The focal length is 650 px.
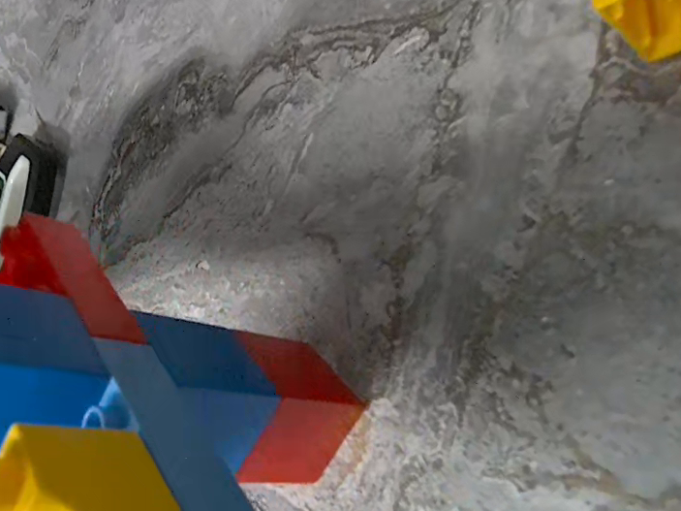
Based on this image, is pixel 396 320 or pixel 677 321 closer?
pixel 677 321

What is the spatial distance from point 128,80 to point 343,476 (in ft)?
0.77

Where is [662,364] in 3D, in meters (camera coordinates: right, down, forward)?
(0.067, 0.023, 0.171)

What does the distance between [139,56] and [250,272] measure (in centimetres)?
15.5

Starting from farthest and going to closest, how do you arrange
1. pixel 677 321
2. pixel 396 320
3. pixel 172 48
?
1. pixel 172 48
2. pixel 396 320
3. pixel 677 321

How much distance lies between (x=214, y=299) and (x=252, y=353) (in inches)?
3.04

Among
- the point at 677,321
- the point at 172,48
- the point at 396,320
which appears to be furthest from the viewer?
the point at 172,48

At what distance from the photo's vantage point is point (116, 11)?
36.8cm

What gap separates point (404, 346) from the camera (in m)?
0.21

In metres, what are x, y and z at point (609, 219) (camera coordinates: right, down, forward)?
(0.061, -0.008, 0.184)

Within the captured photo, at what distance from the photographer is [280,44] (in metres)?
0.27

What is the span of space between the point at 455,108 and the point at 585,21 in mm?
37

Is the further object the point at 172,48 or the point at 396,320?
the point at 172,48

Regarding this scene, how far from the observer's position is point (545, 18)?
8.04 inches

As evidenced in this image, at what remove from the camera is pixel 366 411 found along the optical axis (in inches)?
8.44

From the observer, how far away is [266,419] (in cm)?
18.6

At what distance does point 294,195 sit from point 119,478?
0.498ft

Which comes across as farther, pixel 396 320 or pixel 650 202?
pixel 396 320

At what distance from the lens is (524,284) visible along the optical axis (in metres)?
0.19

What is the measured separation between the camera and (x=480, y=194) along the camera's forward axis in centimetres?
20.6

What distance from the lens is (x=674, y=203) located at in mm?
176

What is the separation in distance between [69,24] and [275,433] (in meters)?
0.33

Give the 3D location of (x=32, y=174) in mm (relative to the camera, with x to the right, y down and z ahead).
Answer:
(-186, -47, 363)
